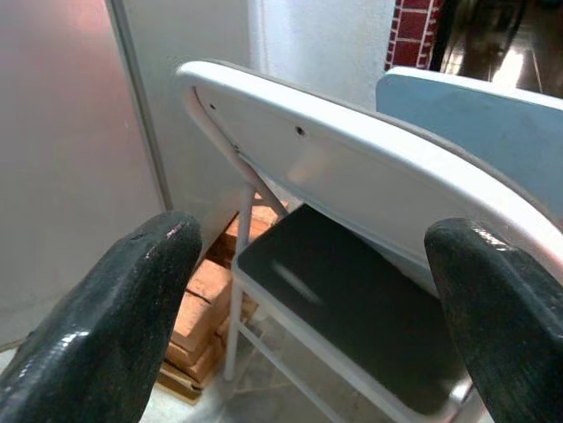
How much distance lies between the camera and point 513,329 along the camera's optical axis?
0.219ft

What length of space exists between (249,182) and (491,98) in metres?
0.38

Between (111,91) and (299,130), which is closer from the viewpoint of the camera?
(299,130)

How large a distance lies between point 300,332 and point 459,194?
0.36 m

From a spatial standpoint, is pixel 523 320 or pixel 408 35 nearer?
pixel 523 320

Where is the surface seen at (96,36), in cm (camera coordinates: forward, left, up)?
(44.9, 23.6, 22.2)

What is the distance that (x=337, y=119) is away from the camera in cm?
24.2

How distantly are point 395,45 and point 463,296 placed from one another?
724mm

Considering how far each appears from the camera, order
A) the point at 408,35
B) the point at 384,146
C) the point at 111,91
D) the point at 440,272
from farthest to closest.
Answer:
1. the point at 408,35
2. the point at 111,91
3. the point at 384,146
4. the point at 440,272

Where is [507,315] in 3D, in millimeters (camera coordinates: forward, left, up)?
(68, -43, -20)

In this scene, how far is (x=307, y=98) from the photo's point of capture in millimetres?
263

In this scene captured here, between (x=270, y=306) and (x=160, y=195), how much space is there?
11.28 inches

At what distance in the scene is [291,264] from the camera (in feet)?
1.88

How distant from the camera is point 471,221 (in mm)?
91

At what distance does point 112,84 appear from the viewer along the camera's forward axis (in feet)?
1.61

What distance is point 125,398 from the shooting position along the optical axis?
0.213 feet

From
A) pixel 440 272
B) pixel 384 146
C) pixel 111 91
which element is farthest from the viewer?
pixel 111 91

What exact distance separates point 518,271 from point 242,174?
1.642 feet

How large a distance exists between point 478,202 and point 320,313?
348 millimetres

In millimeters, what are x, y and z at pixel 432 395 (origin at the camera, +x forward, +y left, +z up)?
(427, -178, -218)

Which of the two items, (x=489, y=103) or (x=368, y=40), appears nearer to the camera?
(x=489, y=103)

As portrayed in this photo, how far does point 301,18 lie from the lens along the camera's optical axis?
2.559 ft

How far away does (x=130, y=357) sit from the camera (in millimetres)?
65
